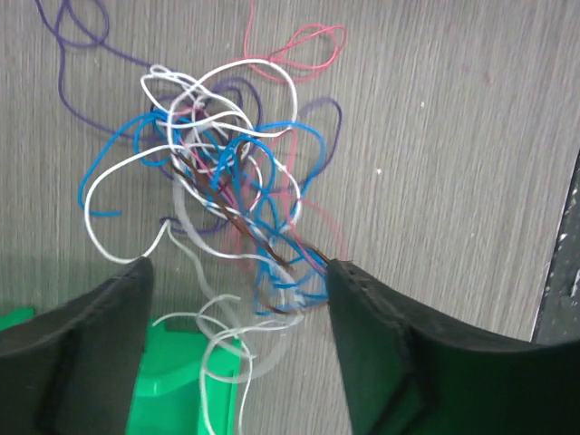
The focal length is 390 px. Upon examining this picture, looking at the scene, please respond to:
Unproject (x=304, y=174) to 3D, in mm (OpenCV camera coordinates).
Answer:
(9, -28, 255)

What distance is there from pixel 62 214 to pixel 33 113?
6.5 cm

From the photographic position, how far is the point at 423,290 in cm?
27.6

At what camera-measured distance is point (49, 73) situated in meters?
0.228

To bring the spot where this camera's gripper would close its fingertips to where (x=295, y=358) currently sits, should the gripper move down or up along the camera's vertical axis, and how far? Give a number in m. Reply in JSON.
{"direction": "down", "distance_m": 0.080}

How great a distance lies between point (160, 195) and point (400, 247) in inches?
6.38

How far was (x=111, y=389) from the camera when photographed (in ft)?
0.310

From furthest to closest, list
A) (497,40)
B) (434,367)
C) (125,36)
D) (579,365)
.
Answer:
(497,40) → (125,36) → (434,367) → (579,365)

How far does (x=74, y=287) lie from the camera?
0.251 meters

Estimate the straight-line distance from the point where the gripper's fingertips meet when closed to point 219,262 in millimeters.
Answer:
114

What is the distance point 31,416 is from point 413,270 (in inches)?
9.77

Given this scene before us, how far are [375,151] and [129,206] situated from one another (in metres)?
0.163

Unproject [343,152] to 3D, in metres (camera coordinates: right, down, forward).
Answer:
(0.034, -0.041, 0.255)

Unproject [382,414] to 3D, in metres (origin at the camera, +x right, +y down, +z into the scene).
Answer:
(0.021, 0.046, 0.092)

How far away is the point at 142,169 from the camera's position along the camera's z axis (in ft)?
0.798

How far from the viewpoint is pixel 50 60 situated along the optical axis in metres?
0.227

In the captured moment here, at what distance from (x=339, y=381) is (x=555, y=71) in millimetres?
247

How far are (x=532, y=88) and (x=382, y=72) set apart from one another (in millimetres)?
97

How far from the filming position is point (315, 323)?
0.892ft

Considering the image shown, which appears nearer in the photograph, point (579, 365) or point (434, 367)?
point (579, 365)

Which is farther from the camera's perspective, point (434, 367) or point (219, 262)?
point (219, 262)

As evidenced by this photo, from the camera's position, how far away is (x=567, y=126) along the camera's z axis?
0.878 ft

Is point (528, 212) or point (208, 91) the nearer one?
point (208, 91)

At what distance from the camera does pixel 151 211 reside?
0.814 feet

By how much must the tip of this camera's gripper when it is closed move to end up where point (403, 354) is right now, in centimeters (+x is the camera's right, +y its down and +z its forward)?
(4.0, 0.9, -6.7)

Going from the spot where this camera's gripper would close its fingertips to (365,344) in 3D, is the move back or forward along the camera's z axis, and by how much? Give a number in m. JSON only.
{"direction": "back", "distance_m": 0.044}

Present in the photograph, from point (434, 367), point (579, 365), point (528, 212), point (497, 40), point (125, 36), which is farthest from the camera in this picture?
point (528, 212)
